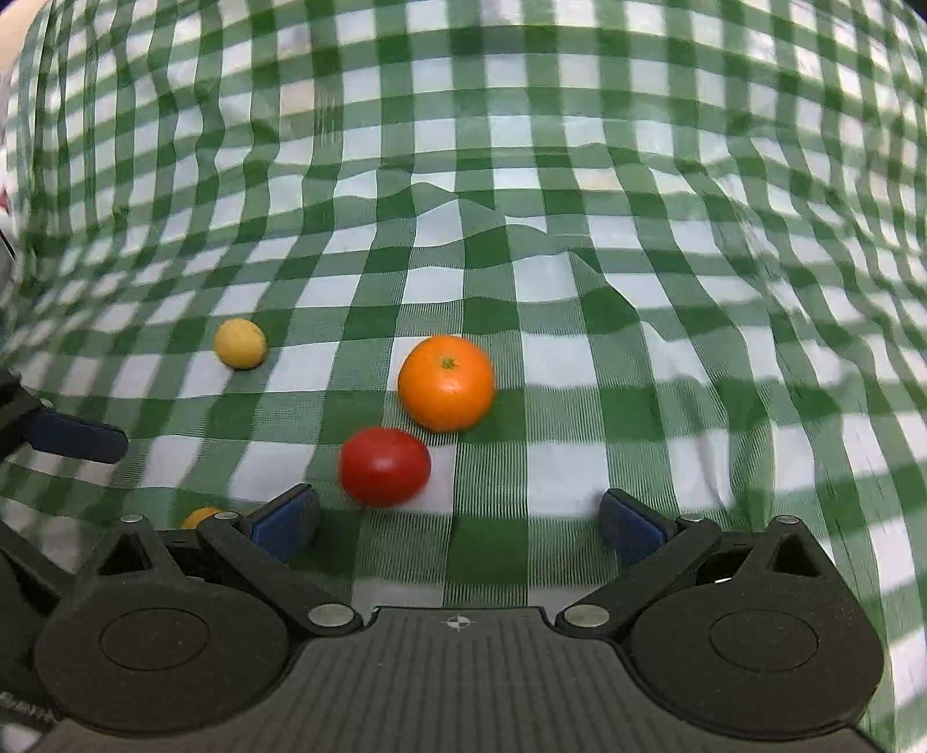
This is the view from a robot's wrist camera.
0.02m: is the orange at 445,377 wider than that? yes
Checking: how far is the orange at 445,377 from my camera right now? about 16cm
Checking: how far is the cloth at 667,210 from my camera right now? about 26cm
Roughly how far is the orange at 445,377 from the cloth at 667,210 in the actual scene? about 22cm
